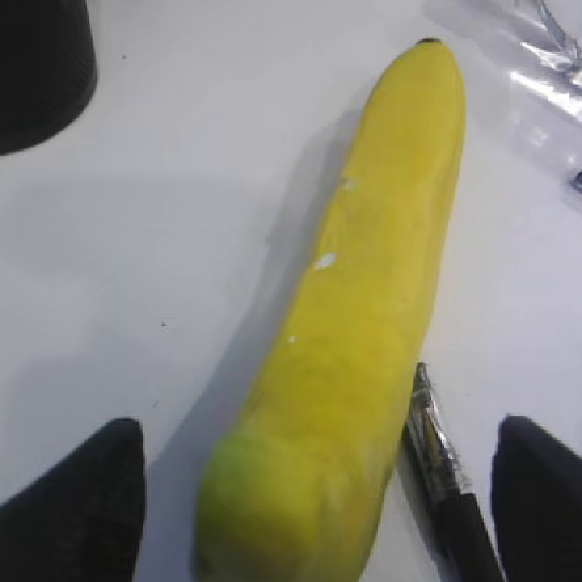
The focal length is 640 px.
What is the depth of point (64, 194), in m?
0.21
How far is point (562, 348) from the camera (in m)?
0.21
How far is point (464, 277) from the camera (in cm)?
21.5
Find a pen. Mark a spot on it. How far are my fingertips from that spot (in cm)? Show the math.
Where the fingertips would meet: pixel (319, 462), depth ≈ 12.0 cm
Pen: pixel (462, 536), depth ≈ 16.4 cm
Forward = object depth − fingertip depth = 16.4 − 12.0 = 4.4 cm
Right of the fingertips ≈ 3.7 cm
Down from the fingertips ≈ 3.0 cm
Distance = √(forward² + right² + down²) = √(4.4² + 3.7² + 3.0²) = 6.5 cm
